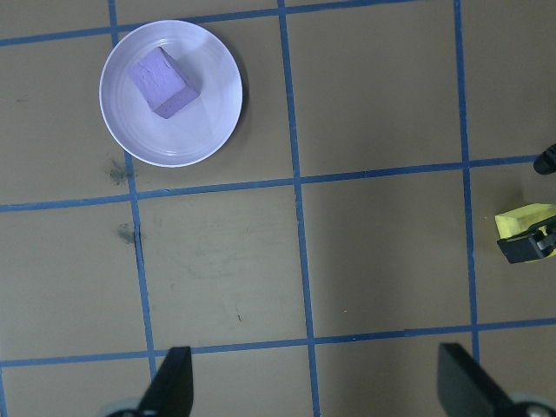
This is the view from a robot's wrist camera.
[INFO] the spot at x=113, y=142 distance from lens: 0.59 m.
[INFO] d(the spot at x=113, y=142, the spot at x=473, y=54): 0.53 m.
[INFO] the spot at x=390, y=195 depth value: 0.58 m.
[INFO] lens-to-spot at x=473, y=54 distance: 0.56 m.
